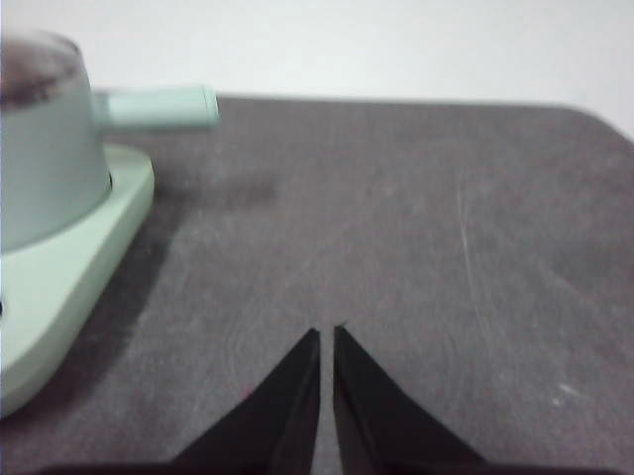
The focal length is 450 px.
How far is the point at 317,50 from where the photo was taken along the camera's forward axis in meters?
0.664

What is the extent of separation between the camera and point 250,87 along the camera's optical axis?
69.0 centimetres

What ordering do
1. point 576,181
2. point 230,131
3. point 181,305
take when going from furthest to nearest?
1. point 230,131
2. point 576,181
3. point 181,305

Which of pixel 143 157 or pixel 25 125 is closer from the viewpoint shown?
pixel 25 125

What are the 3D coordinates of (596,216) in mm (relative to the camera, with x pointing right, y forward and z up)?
(268, 442, 20)

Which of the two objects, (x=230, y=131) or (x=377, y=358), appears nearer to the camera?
(x=377, y=358)

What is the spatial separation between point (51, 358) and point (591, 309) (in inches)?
13.86

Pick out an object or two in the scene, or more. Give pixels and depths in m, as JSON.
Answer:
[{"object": "small steamer", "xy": [45, 148], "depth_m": 0.262}]

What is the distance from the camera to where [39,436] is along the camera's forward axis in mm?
232

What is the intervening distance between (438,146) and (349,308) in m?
0.321

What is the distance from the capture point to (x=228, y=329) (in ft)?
0.983

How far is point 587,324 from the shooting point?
1.047 feet

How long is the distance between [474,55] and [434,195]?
0.328m

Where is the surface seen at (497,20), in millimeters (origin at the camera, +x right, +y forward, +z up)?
(248, 644, 311)

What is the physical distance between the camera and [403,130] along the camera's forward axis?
605mm

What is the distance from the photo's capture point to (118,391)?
0.257 meters

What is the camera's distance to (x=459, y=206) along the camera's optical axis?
44.5 cm

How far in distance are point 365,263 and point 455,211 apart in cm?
12.9
